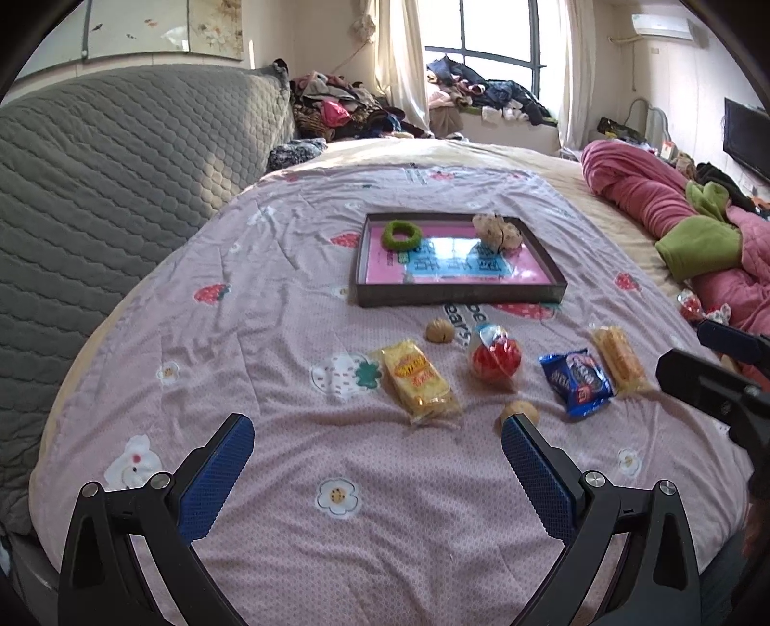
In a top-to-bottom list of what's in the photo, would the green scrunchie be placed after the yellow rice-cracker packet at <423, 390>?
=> No.
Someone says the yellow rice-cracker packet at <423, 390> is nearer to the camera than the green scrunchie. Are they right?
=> Yes.
